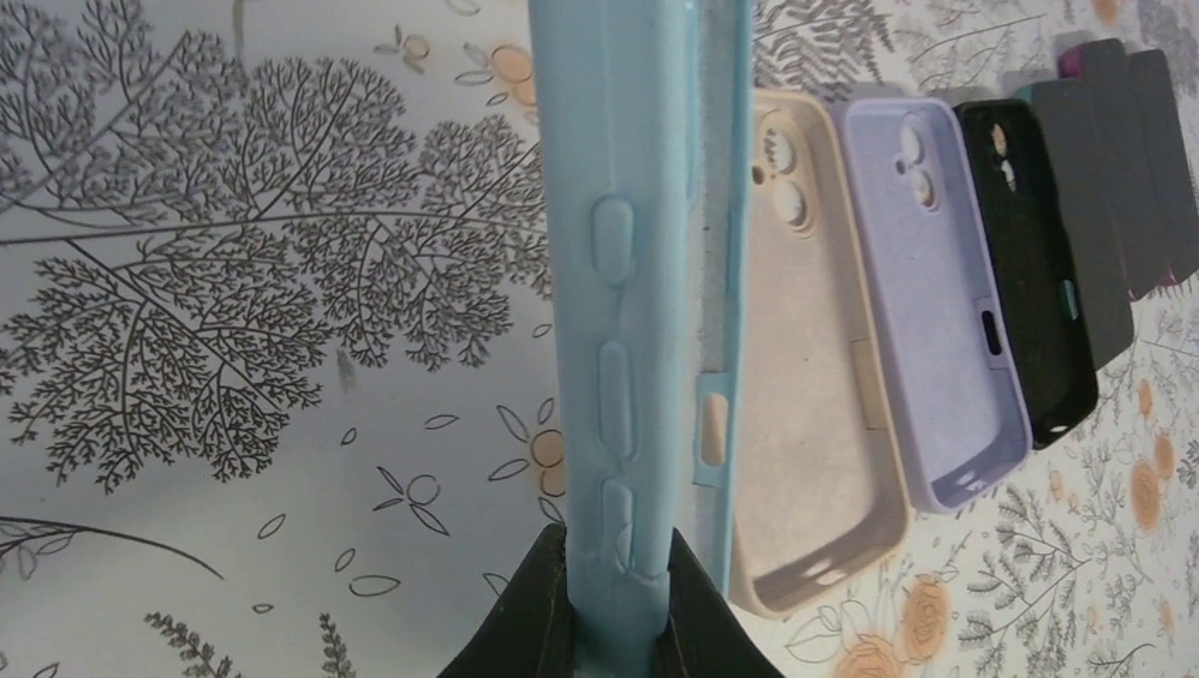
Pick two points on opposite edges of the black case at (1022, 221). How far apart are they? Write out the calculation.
Physical size ≈ 15.4 cm
Opposite edges: (995, 101), (1069, 428)
Apparent size = √((1069 − 995)² + (428 − 101)²) = 335 px
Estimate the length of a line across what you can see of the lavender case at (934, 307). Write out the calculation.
Physical size ≈ 15.3 cm
Opposite edges: (886, 99), (978, 493)
Apparent size = √((978 − 886)² + (493 − 99)²) = 405 px
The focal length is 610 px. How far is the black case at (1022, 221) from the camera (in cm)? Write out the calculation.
Depth = focal length × physical size / apparent size = 610 × 15.4 / 335 = 28.0 cm
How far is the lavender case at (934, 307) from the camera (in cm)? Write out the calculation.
Depth = focal length × physical size / apparent size = 610 × 15.3 / 405 = 23.0 cm
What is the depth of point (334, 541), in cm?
12.2
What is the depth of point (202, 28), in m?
0.119
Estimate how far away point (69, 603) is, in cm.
10.0
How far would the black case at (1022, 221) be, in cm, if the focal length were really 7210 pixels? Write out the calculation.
Depth = focal length × physical size / apparent size = 7210 × 15.4 / 335 = 331.4 cm
